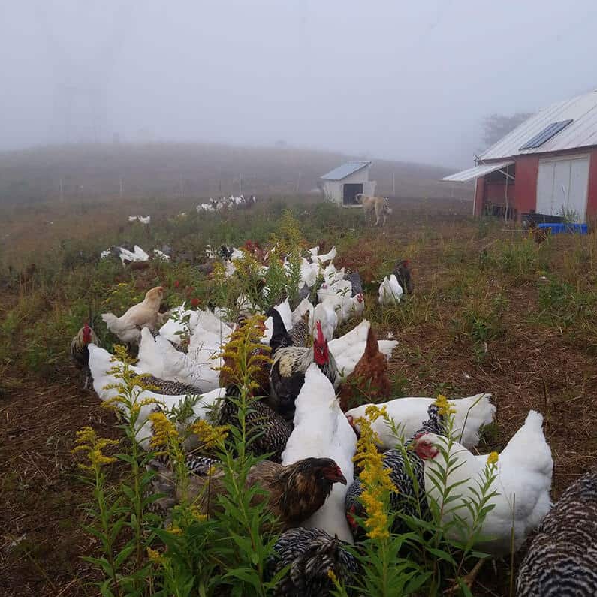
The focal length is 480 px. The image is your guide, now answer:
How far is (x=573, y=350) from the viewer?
14.7ft

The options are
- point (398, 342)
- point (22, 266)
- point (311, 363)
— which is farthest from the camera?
point (22, 266)

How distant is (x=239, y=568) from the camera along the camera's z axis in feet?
5.03

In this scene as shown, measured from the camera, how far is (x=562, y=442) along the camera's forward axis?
316 centimetres

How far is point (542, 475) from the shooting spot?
2.38 meters

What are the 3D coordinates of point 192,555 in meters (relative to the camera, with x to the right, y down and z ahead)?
(-0.37, 0.90, 1.68)

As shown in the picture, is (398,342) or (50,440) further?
(398,342)

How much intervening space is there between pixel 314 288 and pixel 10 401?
3333 mm

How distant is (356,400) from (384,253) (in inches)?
241

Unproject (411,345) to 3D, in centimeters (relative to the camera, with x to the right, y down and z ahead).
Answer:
(118, 49, 500)

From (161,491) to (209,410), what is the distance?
0.89 metres

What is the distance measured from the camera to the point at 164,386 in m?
3.66

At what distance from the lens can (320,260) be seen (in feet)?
25.6

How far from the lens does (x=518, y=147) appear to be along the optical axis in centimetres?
1915

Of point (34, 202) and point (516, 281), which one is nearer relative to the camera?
point (516, 281)

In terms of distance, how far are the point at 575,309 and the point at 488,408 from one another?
2.82 metres

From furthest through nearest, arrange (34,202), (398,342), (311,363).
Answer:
(34,202) → (398,342) → (311,363)

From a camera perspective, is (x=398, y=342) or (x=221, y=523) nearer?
(x=221, y=523)

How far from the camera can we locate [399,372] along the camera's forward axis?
169 inches

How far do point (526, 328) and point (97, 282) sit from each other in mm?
6114

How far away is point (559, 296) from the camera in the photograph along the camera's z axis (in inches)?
217

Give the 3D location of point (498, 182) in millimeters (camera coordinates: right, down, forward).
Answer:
(8703, -5071, 20794)

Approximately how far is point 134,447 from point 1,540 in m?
1.61
